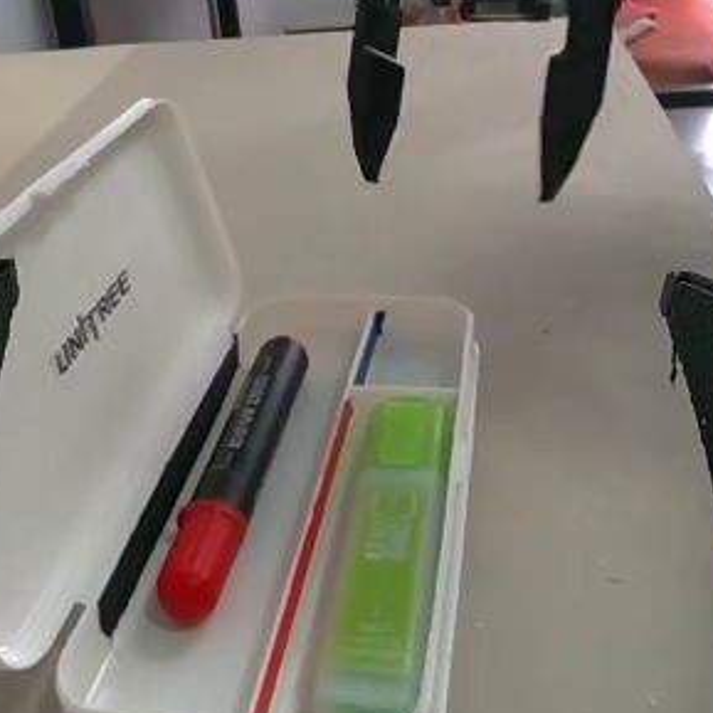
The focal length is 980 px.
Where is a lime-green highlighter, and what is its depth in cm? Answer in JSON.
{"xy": [371, 664], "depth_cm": 21.6}
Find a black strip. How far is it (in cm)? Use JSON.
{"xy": [164, 499], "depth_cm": 27.2}
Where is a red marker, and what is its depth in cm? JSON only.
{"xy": [213, 524], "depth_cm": 25.1}
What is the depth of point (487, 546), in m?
0.249
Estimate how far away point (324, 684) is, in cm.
21.4
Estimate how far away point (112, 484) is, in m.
0.260
